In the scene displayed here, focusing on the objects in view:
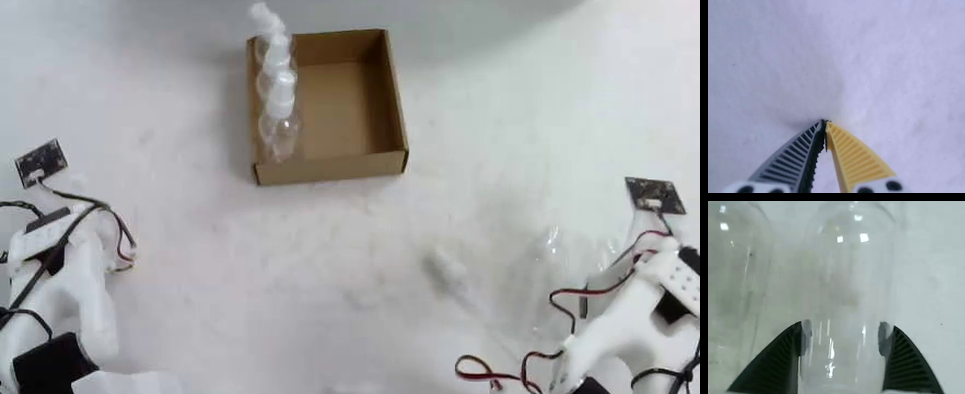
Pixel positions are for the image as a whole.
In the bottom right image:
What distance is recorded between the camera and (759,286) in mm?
148

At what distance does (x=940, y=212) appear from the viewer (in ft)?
0.44

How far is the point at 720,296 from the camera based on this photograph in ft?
0.49

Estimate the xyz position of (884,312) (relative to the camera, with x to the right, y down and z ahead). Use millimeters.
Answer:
(33, 11, 152)

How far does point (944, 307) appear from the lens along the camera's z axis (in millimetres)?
154

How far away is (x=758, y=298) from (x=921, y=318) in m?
0.11

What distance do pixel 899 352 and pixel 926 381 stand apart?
2.1cm

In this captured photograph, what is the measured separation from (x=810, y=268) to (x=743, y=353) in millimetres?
82

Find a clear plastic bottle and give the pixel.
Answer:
(846, 275)

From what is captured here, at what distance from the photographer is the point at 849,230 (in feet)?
0.45

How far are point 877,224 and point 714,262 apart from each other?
105mm

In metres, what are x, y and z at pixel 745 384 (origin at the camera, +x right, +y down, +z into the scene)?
(-0.034, 0.033, 0.082)

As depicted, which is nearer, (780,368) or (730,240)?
(780,368)

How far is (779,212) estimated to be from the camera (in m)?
0.14

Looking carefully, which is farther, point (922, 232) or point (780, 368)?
point (922, 232)

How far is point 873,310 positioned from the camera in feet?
0.49

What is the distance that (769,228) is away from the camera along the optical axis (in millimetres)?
137
